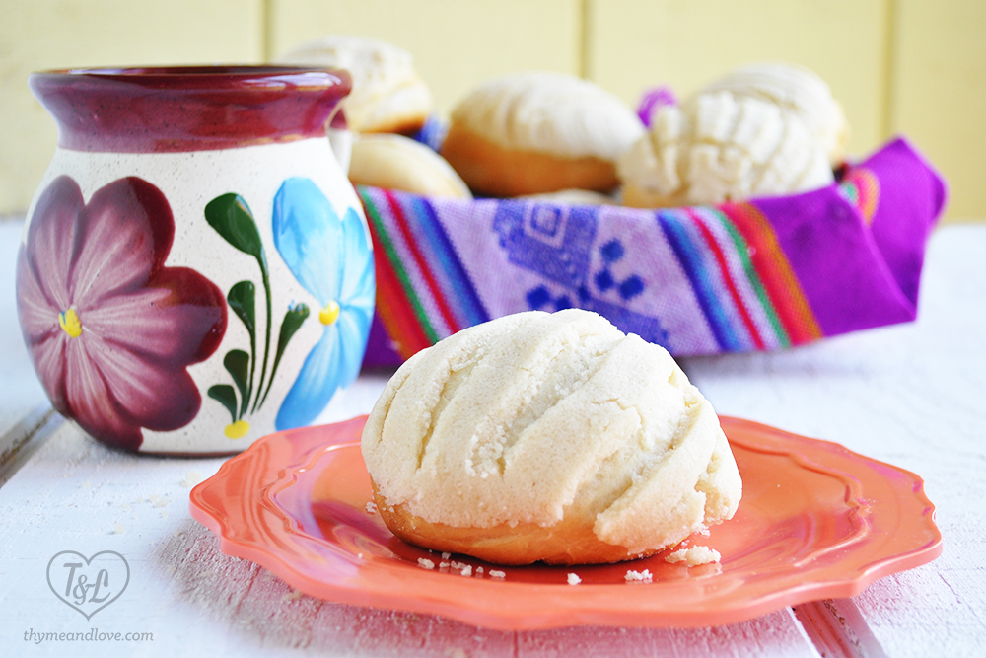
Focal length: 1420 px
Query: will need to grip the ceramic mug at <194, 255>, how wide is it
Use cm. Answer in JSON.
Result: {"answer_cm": 10}
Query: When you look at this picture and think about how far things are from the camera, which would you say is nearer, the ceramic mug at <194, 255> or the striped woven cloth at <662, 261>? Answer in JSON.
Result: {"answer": "ceramic mug"}
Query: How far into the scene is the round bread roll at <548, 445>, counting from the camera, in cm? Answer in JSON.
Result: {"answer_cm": 34}
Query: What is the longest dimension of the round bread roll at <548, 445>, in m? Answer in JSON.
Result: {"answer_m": 0.09}
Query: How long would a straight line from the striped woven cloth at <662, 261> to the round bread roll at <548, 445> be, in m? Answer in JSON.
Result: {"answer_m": 0.20}
